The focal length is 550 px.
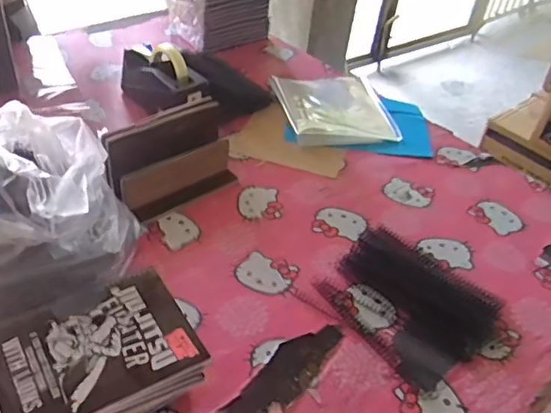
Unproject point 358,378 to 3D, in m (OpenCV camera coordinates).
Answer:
(0.097, 0.203, 0.659)

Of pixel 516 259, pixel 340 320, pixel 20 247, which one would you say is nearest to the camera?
pixel 20 247

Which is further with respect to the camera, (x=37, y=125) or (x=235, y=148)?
(x=235, y=148)

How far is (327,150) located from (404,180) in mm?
149

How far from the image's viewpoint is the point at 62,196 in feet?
1.900

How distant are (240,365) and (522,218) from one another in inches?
21.45

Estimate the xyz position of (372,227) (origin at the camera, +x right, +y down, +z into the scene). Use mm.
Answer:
(150, 33, 863)

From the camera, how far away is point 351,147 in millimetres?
1043

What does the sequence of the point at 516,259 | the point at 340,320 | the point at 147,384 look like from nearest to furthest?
the point at 147,384, the point at 340,320, the point at 516,259

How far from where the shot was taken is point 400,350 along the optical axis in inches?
27.24

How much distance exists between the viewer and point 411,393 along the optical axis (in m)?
0.650

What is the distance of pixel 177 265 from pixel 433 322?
353 millimetres

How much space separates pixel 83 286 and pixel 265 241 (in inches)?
10.81

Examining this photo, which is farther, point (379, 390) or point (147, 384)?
point (379, 390)

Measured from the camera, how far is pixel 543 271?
0.835 m

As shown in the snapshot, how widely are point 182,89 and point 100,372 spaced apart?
573 millimetres

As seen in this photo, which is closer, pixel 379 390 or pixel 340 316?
pixel 379 390

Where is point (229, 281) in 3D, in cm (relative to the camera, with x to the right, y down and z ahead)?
(-6.3, 10.3, 75.4)

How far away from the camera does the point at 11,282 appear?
24.24 inches

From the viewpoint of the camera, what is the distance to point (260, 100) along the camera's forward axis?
3.756 ft

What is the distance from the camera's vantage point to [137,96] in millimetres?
1075

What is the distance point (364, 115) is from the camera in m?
1.127

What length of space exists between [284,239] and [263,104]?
408 mm
